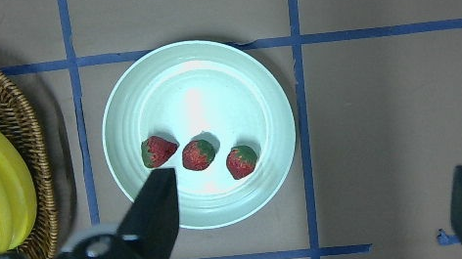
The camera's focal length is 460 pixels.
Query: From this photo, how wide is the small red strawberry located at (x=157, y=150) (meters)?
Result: 0.031 m
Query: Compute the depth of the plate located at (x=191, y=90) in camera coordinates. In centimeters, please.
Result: 48.0 cm
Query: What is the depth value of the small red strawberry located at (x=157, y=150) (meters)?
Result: 0.464 m
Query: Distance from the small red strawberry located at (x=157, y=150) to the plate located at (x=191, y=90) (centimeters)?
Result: 6.9 cm
